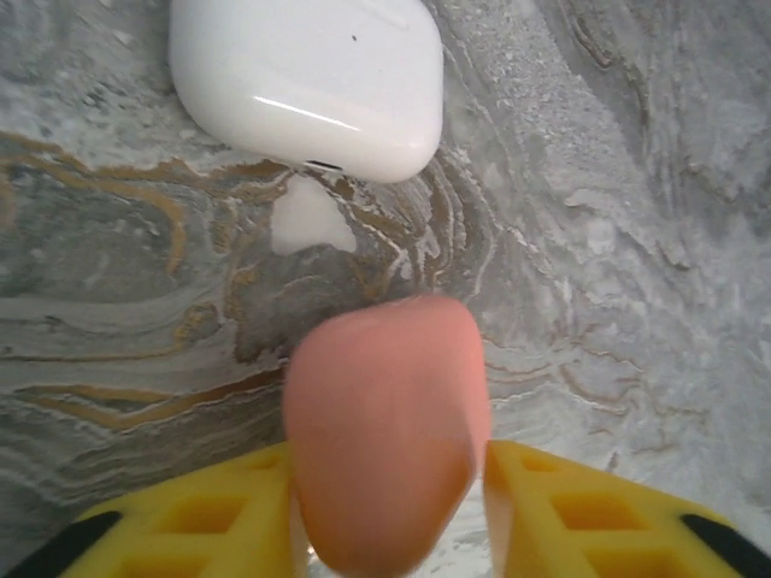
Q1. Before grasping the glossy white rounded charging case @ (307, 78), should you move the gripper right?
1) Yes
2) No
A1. 2

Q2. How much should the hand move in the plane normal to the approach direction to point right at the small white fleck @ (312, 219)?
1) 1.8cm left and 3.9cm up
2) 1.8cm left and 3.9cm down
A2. 1

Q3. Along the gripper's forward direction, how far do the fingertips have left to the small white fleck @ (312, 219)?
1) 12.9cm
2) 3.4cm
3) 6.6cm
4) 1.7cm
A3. 2

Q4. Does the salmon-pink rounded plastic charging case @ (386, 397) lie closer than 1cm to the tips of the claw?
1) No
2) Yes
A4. 1

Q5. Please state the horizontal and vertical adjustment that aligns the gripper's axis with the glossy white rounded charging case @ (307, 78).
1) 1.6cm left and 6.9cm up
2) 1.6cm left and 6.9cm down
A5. 1

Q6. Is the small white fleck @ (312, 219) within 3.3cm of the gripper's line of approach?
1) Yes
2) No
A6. 2

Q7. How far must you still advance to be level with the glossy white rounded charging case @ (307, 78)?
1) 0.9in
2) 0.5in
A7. 1

